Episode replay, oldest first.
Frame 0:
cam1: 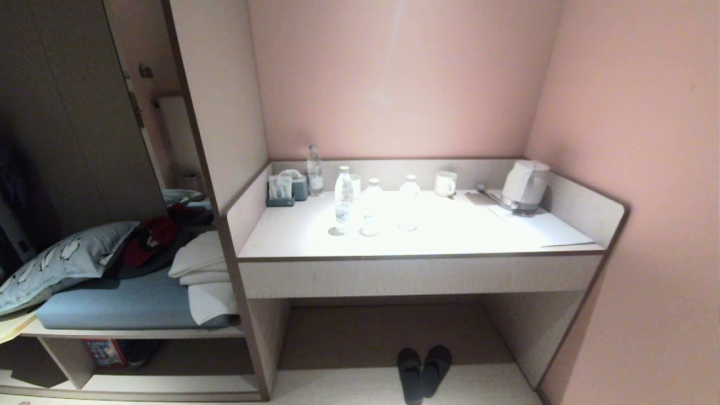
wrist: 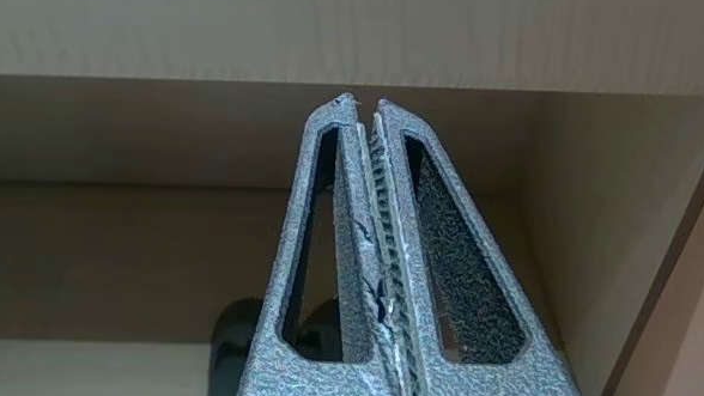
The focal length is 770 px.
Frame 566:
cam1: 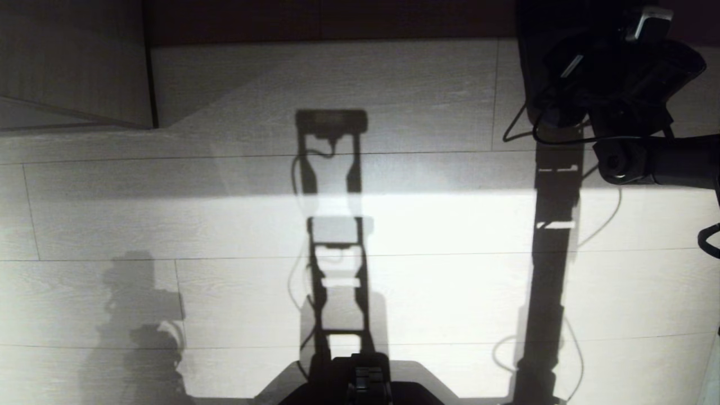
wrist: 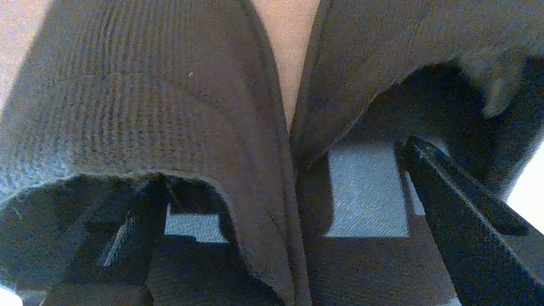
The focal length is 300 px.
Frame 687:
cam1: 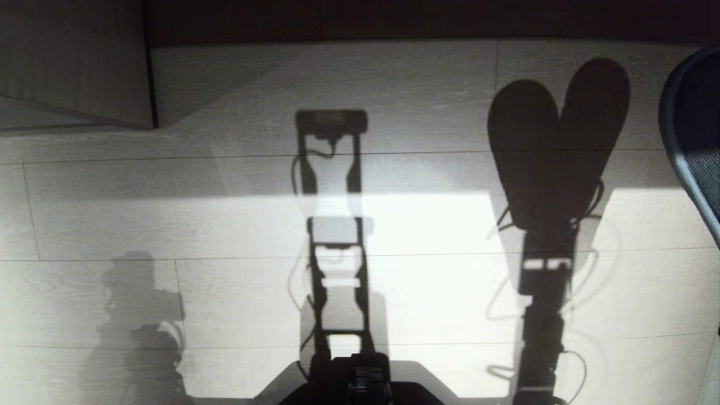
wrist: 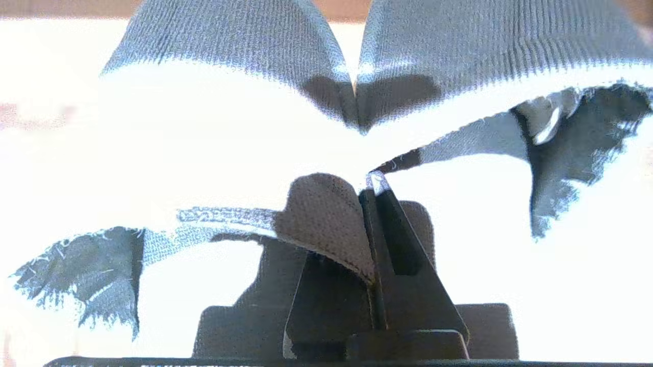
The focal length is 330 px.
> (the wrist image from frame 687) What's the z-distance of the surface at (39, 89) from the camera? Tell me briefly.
Roughly 0.44 m from the viewpoint.
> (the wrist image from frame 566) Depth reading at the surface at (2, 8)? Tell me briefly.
Somewhere near 0.16 m.
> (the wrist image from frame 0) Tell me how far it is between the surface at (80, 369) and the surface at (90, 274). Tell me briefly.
Roughly 0.19 m in a straight line.
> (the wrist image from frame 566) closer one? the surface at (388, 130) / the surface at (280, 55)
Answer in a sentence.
I'd say the surface at (388, 130).
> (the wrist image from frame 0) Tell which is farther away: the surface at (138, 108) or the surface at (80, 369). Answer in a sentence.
The surface at (138, 108) is the more distant one.
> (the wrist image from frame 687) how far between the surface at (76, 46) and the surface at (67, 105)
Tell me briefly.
About 0.08 m apart.
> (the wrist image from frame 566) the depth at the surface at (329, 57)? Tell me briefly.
Around 0.14 m.
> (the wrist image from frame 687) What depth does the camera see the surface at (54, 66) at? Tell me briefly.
Close to 0.44 m.
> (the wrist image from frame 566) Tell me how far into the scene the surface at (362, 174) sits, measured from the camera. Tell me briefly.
Maybe 0.11 m.
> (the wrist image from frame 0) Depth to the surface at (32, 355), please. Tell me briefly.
Roughly 1.21 m from the viewpoint.
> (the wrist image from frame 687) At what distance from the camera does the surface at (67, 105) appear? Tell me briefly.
0.44 m from the camera.
